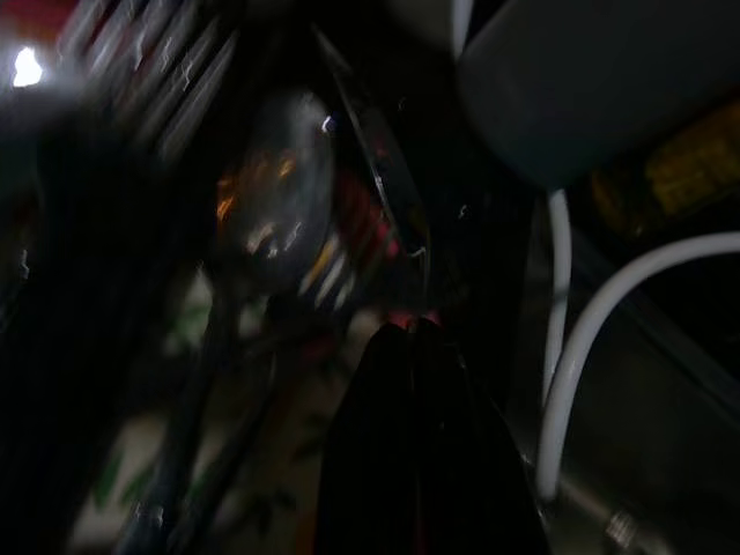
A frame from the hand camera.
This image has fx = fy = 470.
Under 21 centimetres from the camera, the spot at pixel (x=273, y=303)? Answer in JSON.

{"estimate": true}

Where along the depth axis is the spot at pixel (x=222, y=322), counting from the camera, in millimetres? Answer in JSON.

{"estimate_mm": 123}

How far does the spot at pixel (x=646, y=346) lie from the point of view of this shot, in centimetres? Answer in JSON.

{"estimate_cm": 37.7}

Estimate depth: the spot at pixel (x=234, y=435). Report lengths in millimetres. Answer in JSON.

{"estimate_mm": 109}

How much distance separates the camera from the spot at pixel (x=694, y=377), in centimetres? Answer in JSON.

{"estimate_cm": 38.3}

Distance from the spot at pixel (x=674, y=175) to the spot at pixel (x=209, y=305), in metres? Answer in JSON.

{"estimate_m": 0.337}

